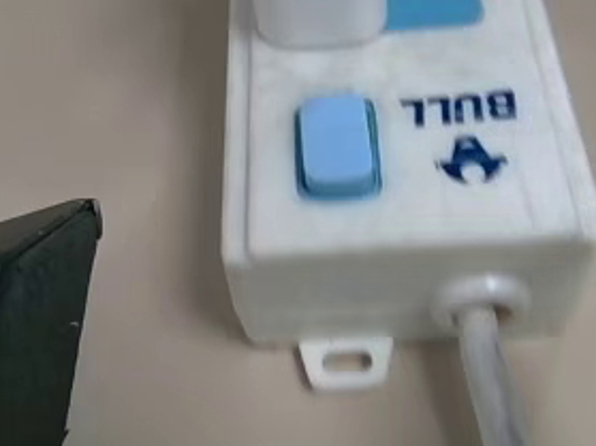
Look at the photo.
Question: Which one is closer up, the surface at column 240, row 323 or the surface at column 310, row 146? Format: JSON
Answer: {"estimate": "surface at column 310, row 146"}

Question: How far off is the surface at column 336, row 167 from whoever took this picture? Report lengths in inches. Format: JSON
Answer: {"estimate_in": 5.7}

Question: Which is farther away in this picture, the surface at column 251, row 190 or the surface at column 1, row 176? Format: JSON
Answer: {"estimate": "surface at column 1, row 176"}

